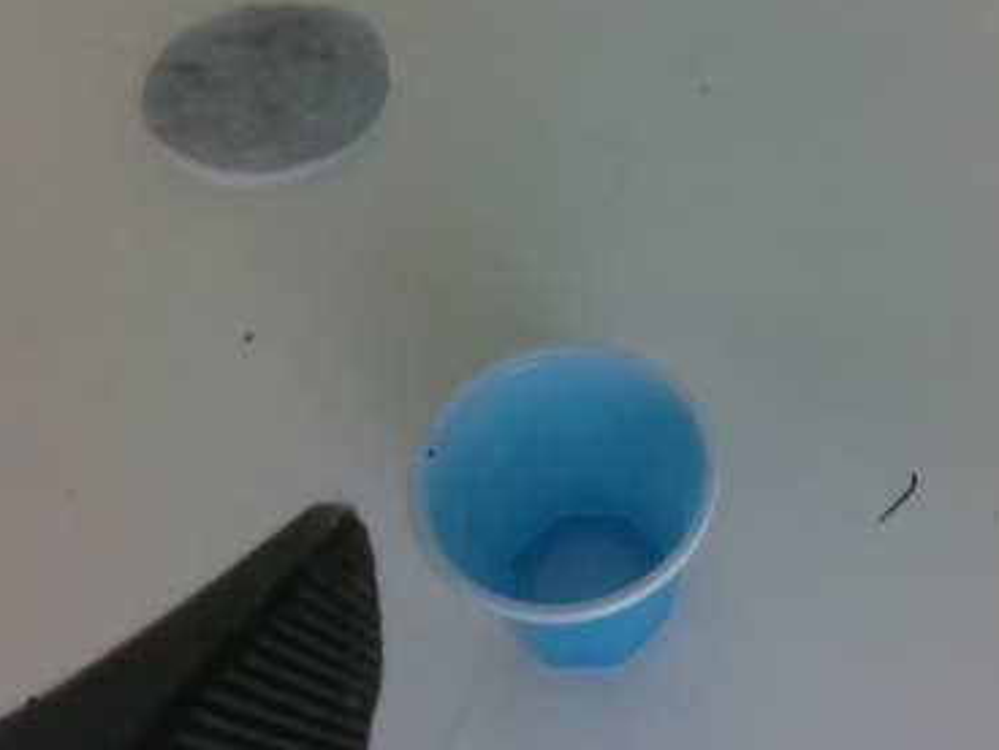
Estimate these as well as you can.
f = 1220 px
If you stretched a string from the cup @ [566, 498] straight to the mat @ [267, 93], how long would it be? The direct distance between the cup and the mat works out to 20.7 centimetres.
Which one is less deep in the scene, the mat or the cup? Between the mat and the cup, the one more in the foreground is the cup.
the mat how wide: From the image, the width of the mat is estimated at 9.1 centimetres.
